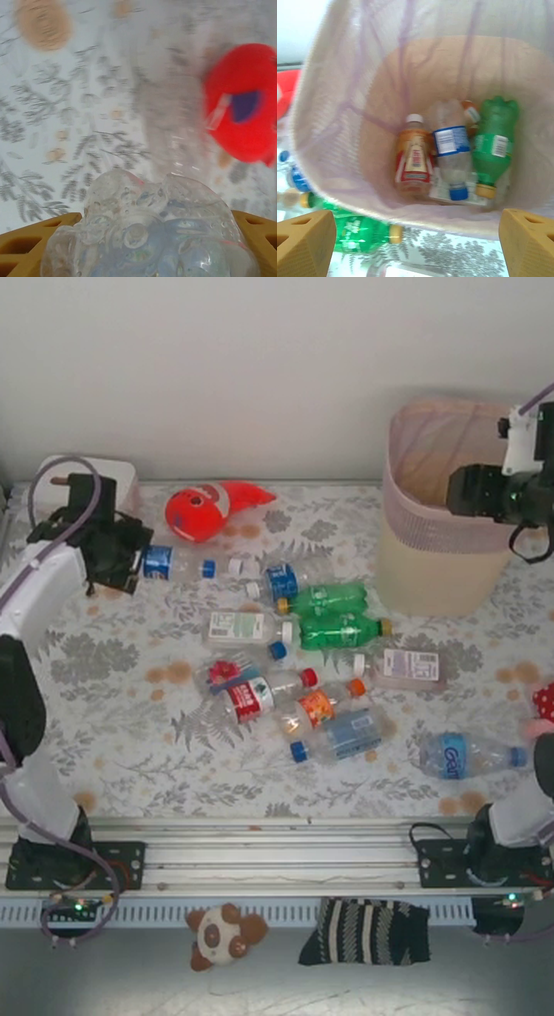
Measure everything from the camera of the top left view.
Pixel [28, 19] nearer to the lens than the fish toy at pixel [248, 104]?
yes
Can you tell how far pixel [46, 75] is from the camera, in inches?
~7.2 inches
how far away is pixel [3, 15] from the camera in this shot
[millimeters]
~159 millimeters
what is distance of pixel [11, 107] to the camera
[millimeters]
~178 millimeters
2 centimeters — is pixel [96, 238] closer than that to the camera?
no
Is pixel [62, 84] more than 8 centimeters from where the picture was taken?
yes
